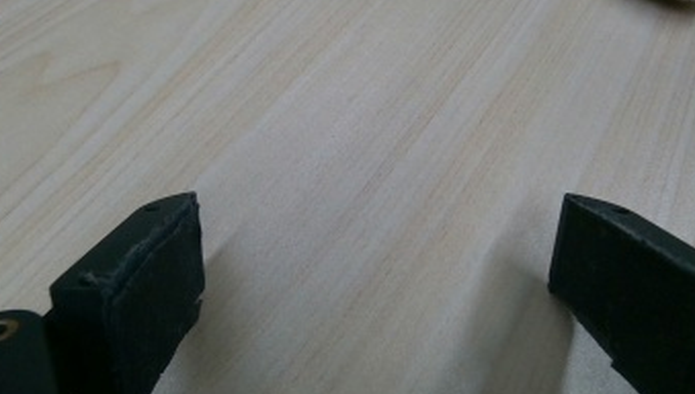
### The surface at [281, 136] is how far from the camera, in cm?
12 cm.

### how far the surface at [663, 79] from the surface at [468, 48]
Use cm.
6 cm.

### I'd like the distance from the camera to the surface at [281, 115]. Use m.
0.13 m.

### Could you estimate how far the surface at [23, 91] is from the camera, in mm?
128 mm.

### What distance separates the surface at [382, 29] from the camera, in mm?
142 mm.

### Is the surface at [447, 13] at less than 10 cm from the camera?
No.

